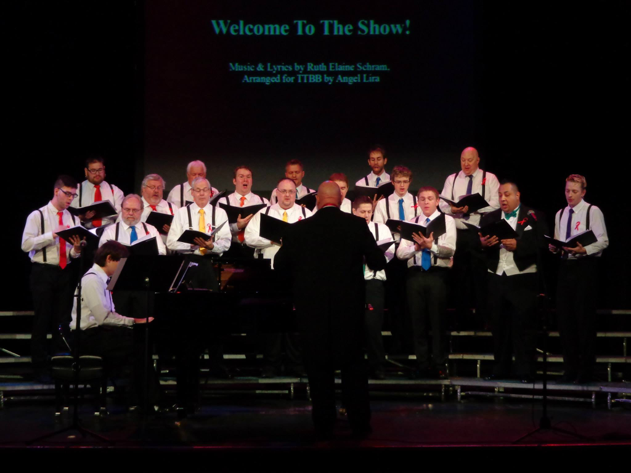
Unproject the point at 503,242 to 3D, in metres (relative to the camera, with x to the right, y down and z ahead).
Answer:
(1.57, 0.05, 6.28)

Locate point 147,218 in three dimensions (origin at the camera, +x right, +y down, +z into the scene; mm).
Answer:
(-1450, -152, 6480)

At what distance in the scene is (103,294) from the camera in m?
5.48

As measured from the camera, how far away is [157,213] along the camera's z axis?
6469 millimetres

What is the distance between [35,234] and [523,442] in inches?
175

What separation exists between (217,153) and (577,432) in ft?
15.5

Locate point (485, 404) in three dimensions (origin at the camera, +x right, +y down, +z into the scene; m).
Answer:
(1.35, 1.33, 5.93)

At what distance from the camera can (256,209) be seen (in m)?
6.44

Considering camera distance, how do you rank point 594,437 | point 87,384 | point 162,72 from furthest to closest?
point 162,72 > point 87,384 > point 594,437

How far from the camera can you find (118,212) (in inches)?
285

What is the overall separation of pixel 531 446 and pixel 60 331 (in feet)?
11.8

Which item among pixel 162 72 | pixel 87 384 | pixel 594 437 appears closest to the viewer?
pixel 594 437

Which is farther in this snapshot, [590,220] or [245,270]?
[590,220]

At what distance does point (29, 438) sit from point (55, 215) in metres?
2.60

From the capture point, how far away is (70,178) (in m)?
6.68

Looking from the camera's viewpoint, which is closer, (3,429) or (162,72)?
(3,429)

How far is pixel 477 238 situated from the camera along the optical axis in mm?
7004

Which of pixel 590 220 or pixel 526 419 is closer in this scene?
pixel 526 419

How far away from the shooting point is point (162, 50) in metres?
7.95

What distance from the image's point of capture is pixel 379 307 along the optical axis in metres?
6.43

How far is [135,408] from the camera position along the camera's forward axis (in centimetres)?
555

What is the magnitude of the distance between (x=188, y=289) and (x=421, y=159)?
3644mm

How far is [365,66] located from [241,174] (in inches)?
74.4
